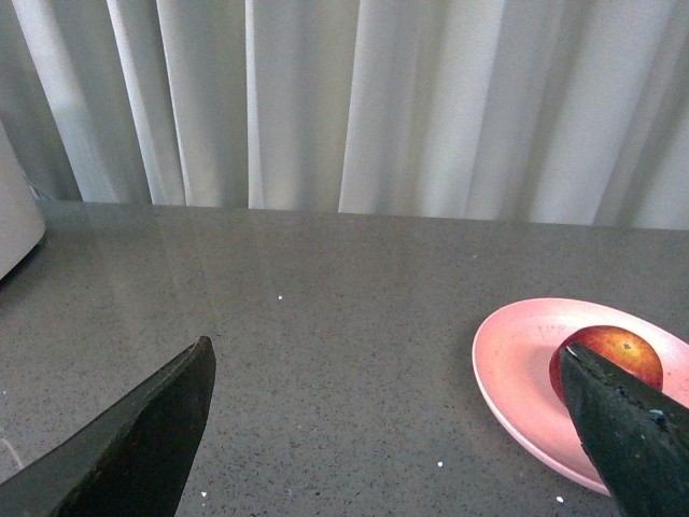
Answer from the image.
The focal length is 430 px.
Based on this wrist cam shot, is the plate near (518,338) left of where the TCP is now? no
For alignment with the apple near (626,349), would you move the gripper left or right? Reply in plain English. Easy: right.
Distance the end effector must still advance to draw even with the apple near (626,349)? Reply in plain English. Estimated 18.4 cm.
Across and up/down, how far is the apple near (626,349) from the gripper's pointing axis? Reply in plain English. It's 21.8 cm right and 16.0 cm down in the gripper's frame.
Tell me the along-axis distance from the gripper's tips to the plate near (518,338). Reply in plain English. 27.7 cm.
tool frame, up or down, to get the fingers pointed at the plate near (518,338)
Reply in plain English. Shift down.
